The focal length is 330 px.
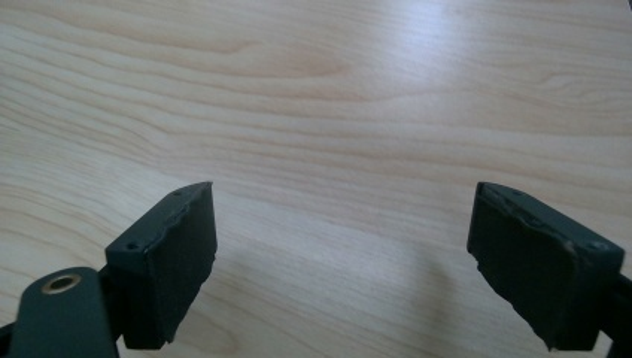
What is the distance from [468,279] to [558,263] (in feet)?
0.165

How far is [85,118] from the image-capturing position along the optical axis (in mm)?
141

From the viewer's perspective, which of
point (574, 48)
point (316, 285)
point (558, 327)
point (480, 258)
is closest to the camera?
point (558, 327)

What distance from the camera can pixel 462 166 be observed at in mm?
133

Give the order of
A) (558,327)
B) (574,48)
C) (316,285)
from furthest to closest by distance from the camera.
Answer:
(574,48), (316,285), (558,327)

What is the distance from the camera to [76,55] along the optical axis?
0.528 ft

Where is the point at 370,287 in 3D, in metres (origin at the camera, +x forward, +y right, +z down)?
(0.108, 0.018, 0.036)

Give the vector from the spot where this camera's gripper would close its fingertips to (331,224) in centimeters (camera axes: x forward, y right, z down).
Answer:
(0.7, -0.3, 1.0)

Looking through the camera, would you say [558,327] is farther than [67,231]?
No

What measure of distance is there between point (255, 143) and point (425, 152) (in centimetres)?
7.1

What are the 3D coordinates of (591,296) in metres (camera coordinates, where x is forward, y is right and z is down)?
(0.061, 0.052, 0.022)

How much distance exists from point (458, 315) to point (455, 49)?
132mm

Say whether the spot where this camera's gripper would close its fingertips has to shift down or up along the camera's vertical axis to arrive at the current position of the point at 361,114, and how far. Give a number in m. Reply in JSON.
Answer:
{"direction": "up", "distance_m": 0.036}

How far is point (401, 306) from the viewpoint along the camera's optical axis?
0.105 metres

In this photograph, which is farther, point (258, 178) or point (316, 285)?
point (258, 178)

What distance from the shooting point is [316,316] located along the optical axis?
0.103 meters

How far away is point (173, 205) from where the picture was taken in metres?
0.075

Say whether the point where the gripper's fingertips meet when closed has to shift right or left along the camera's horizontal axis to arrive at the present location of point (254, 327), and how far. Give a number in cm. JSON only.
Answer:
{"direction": "left", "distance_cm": 2.8}

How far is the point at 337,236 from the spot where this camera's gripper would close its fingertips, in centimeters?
1.5

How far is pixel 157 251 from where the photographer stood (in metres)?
0.062

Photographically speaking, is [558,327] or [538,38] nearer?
[558,327]

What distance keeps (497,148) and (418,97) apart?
4.1cm

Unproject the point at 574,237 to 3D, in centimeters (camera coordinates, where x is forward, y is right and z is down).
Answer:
(6.3, 5.1, 1.2)

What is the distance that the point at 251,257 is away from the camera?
112 mm

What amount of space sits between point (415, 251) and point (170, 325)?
81 millimetres

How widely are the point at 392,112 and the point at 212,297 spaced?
4.15 inches

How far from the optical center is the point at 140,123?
14.0cm
